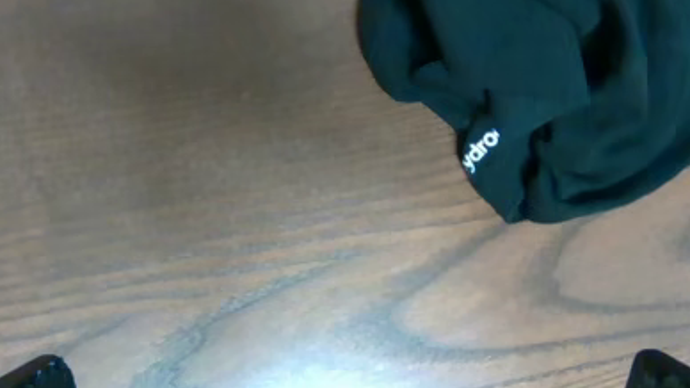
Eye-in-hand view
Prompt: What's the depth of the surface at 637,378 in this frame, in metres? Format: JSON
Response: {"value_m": 0.097}

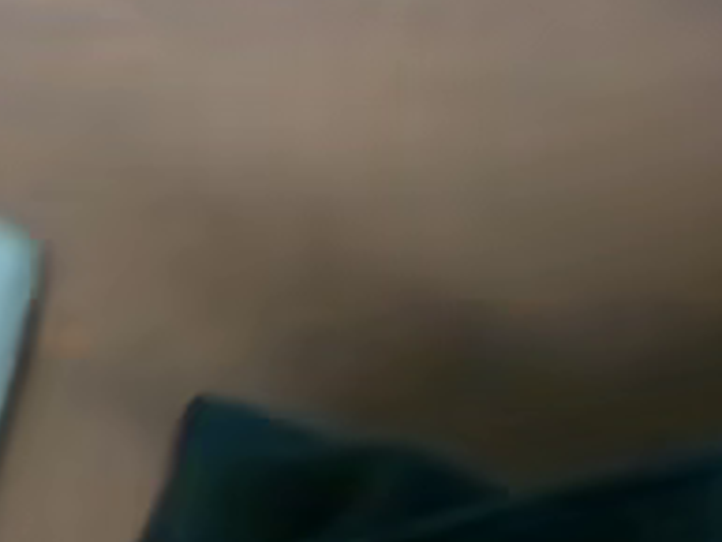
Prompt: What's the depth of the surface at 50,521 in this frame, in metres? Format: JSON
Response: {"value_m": 0.533}

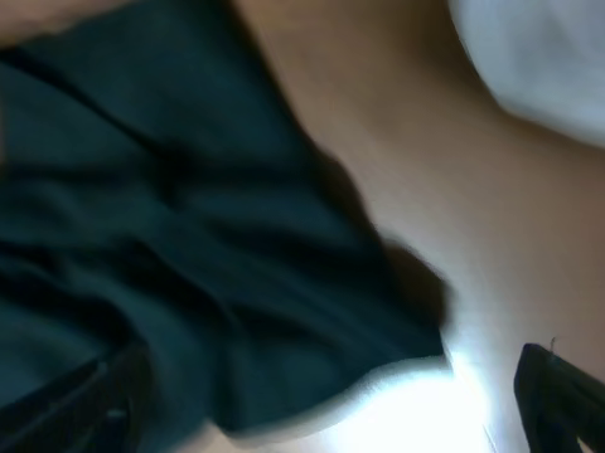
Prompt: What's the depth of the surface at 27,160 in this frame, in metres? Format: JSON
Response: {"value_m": 0.250}

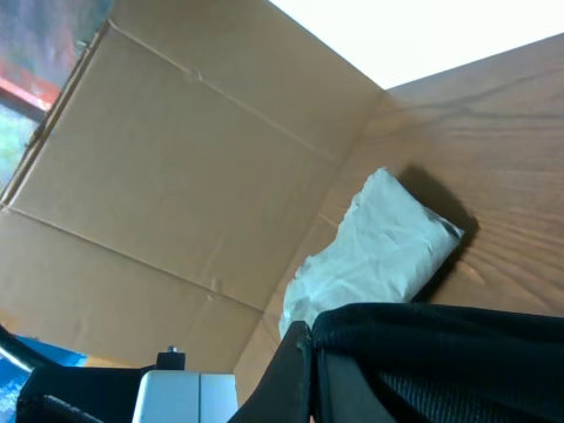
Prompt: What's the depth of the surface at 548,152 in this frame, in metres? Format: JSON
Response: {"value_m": 0.399}

